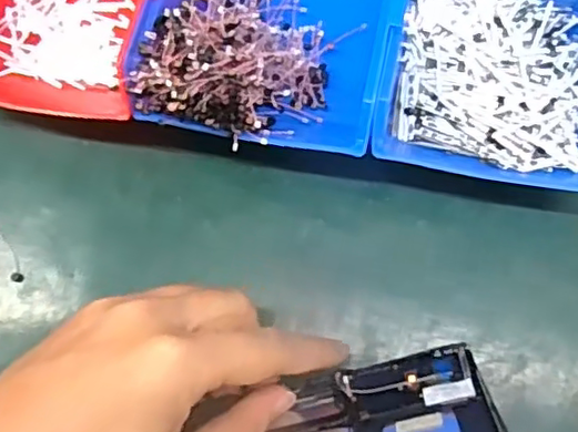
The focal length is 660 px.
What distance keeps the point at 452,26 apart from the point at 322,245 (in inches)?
5.61

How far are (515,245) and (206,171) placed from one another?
0.175 m

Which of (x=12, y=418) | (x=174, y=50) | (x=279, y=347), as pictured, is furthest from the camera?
(x=174, y=50)

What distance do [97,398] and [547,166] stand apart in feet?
0.774

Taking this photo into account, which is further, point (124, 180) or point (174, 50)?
point (124, 180)

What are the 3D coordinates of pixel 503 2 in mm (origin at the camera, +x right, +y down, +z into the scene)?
(122, -123, 354)

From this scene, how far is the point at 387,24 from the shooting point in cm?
31.5

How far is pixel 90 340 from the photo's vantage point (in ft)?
0.873

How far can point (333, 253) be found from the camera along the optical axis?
358 mm

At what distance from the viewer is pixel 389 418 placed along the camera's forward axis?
29.2 centimetres

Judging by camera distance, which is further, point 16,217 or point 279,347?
point 16,217

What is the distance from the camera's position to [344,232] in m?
0.359

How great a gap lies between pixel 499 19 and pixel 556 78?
0.046m

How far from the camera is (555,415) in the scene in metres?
0.324

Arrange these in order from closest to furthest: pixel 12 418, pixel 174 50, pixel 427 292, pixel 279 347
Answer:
pixel 12 418
pixel 279 347
pixel 174 50
pixel 427 292

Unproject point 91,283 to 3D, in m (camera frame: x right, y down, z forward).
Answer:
(-0.101, 0.034, 0.367)

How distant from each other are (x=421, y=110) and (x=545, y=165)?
74mm

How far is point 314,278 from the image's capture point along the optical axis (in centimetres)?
35.7

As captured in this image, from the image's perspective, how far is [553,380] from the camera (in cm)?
32.8

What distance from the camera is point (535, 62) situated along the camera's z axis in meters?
0.347

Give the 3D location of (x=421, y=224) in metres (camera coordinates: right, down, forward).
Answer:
(0.073, 0.005, 0.358)

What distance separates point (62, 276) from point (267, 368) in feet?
0.473
